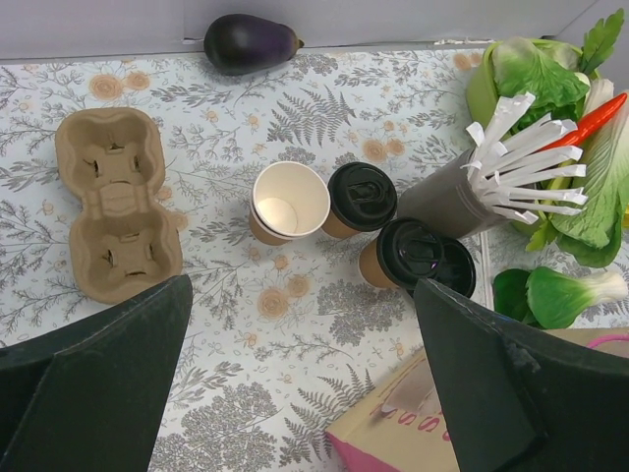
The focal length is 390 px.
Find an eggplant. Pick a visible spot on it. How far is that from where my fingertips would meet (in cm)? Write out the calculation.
Where the fingertips would meet: pixel (303, 286), depth ≈ 14.9 cm
Eggplant: pixel (252, 40), depth ≈ 51.0 cm
Ahead = object depth - fingertip depth = 51.0 - 14.9 = 36.1 cm
Right of the fingertips ≈ -7.1 cm
Down from the fingertips ≈ -28.3 cm
Distance = √(ahead² + right² + down²) = √(36.1² + (-7.1)² + (-28.3)²) = 46.4 cm
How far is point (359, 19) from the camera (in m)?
0.604
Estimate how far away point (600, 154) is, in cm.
56.4
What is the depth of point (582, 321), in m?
0.650
